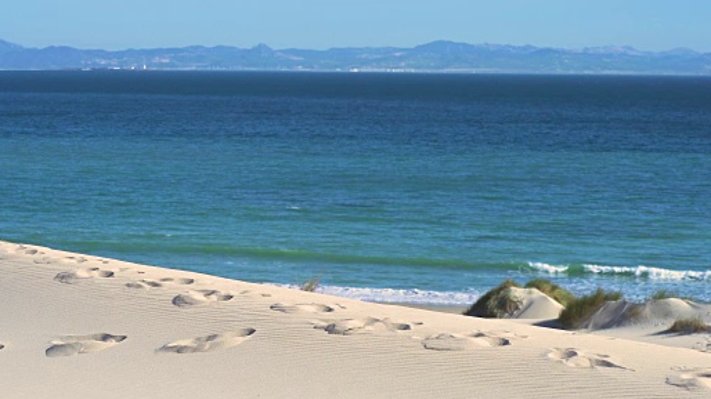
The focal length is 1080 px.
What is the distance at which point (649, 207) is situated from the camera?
29277 mm

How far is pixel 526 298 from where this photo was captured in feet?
48.5

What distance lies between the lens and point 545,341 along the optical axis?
971 centimetres

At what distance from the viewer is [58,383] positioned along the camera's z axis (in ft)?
27.8

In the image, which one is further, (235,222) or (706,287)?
(235,222)

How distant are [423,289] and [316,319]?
31.1ft

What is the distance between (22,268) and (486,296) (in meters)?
6.27

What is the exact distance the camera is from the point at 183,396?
8.02 metres

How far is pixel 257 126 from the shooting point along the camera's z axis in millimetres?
63310

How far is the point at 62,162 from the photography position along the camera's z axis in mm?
39949

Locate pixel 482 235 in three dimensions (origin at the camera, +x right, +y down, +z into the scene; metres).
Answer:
(2.91, 0.83, 24.89)

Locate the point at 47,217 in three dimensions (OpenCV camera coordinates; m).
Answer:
(-7.85, 0.46, 27.26)

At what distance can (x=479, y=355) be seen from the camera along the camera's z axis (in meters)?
8.90

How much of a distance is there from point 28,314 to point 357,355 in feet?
12.8

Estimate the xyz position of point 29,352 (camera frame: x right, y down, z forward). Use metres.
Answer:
(-2.88, 1.36, 9.44)

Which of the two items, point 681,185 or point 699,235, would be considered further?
point 681,185

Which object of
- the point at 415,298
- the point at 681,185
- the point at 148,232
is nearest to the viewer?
the point at 415,298

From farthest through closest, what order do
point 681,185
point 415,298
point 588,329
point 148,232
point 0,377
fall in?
1. point 681,185
2. point 148,232
3. point 415,298
4. point 588,329
5. point 0,377

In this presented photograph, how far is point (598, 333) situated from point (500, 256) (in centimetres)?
999

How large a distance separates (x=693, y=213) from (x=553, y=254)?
285 inches

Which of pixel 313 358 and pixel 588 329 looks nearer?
pixel 313 358

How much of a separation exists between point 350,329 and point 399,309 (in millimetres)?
1746

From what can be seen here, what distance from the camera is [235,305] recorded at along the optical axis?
35.2 ft
